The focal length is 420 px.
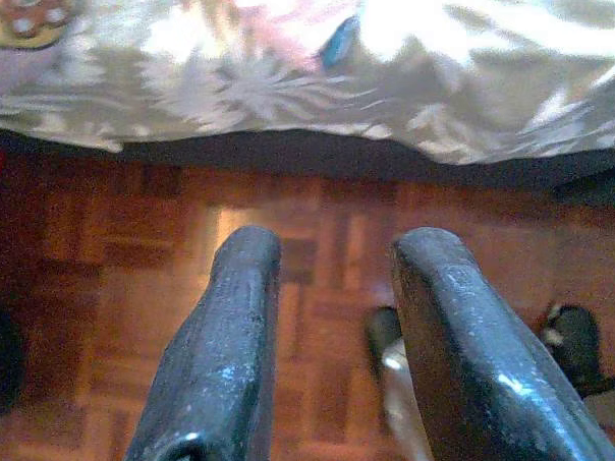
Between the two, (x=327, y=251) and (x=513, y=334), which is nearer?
(x=513, y=334)

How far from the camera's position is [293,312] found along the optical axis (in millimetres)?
749

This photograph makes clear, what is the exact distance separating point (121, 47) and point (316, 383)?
618 mm

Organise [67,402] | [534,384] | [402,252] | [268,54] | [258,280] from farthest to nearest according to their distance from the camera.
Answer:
[67,402] → [268,54] → [402,252] → [258,280] → [534,384]

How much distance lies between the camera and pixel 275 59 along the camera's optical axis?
276 millimetres

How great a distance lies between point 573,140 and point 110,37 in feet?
1.423

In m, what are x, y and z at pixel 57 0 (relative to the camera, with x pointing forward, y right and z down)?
(0.269, -0.165, -0.152)

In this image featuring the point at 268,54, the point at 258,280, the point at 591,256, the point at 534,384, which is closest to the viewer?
the point at 534,384

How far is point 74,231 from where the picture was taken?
0.810 meters

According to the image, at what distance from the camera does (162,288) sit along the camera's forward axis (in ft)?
2.526

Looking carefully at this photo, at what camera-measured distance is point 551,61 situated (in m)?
0.268

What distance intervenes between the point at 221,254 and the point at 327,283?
26.09 inches

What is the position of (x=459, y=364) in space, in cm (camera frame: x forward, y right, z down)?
(6.2, 2.3, 2.0)

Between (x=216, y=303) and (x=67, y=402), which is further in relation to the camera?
(x=67, y=402)

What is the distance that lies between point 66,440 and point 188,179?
0.554m

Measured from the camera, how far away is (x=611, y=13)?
0.246m

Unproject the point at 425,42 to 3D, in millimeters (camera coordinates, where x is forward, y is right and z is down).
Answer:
(262, 75, -121)

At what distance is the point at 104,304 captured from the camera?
0.791 metres

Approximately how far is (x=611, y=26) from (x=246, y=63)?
230 millimetres

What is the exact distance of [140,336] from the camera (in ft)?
2.542

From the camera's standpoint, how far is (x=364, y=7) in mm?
253

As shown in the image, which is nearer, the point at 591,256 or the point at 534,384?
the point at 534,384

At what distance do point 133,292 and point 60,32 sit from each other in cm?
58.2
